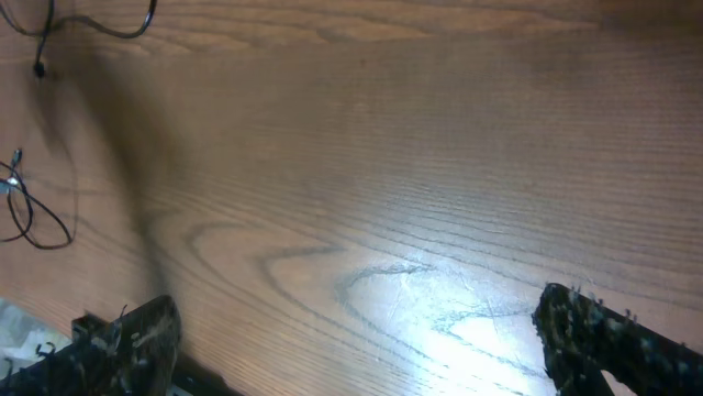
In terms of distance to the camera, which is greater: the point at (524, 221) or the point at (560, 341)? the point at (524, 221)
Is the point at (592, 198) in excess of 16 cm from the lens? yes
Range to the point at (314, 330)? Give it in centimeters. about 34.8 cm
